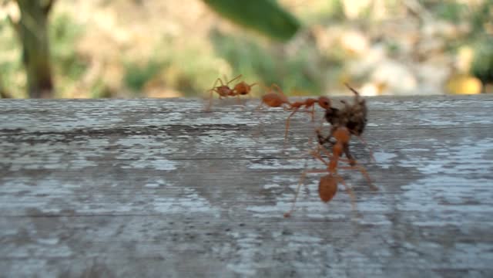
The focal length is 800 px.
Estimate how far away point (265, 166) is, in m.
0.086
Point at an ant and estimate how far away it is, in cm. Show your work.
Location: (332, 168)
Edge pixels: (289, 216), (350, 133)
Size in pixels = √((350 − 289)² + (216 − 133)²) = 103 px
Real size ≈ 1.1 cm
Distance from the camera = focal length × real size / size in pixels = 800 × 1.1 / 103 = 8.5 cm
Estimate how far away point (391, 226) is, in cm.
7.6
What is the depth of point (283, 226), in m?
0.076
